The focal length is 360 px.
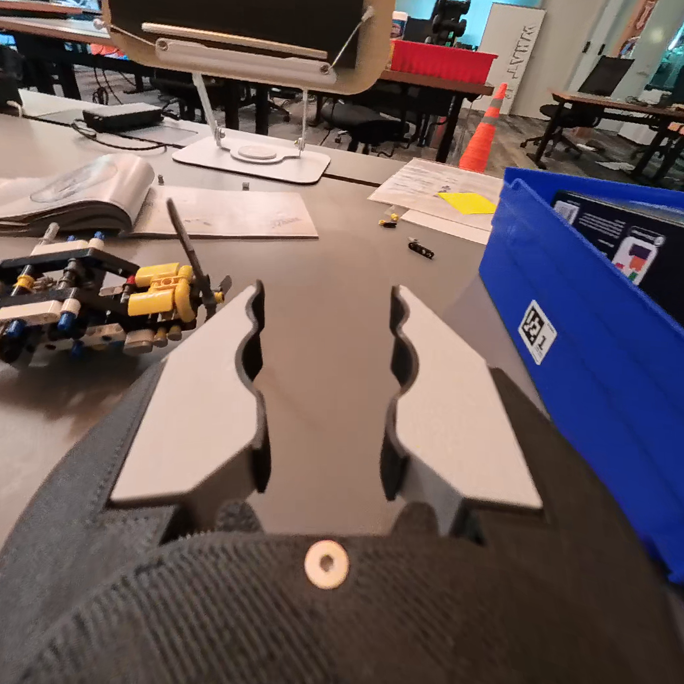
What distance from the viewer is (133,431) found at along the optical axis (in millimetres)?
73

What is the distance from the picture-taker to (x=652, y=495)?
0.16 meters

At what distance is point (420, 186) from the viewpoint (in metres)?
0.56

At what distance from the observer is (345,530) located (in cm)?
17.4

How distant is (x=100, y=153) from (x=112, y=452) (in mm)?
598

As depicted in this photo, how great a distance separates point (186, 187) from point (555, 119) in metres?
4.56

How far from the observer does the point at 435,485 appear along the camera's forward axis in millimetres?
69

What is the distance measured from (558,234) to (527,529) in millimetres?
229

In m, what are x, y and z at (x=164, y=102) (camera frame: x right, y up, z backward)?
(-1.975, 2.679, -3.713)

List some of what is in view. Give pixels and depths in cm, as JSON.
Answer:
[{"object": "blue bin", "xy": [622, 352], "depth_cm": 18.1}]

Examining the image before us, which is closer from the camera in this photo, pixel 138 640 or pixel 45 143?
pixel 138 640

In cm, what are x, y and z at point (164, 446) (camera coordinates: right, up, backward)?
(-3.5, -2.0, -7.1)

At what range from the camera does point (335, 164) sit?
0.59m

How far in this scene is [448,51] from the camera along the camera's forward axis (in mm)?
1360

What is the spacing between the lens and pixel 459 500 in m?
0.07

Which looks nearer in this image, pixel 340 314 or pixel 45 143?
pixel 340 314

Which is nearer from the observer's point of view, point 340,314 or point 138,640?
point 138,640

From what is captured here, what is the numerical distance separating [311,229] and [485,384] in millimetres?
342
